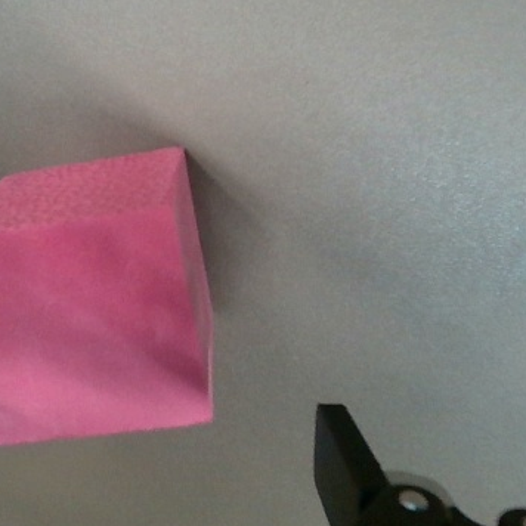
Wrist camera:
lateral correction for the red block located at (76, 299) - left by 0.6 inches
